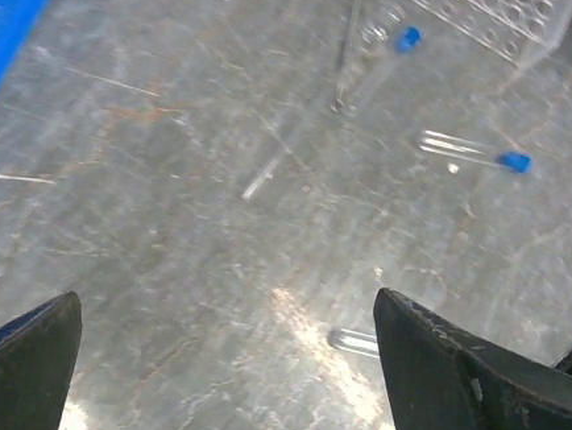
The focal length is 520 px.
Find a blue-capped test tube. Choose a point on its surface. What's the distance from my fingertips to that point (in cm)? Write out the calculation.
Where the fingertips would meet: pixel (227, 302), depth ≈ 14.9 cm
Blue-capped test tube: pixel (452, 147), depth ≈ 37.3 cm
Ahead = object depth - fingertip depth = 37.3 - 14.9 = 22.4 cm
Right of the fingertips ≈ 16.1 cm
Down from the fingertips ≈ -8.4 cm
Distance = sqrt(ahead^2 + right^2 + down^2) = sqrt(22.4^2 + 16.1^2 + (-8.4)^2) = 28.8 cm
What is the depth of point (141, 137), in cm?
33.7
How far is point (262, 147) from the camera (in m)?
0.350
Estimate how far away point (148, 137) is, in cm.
33.8
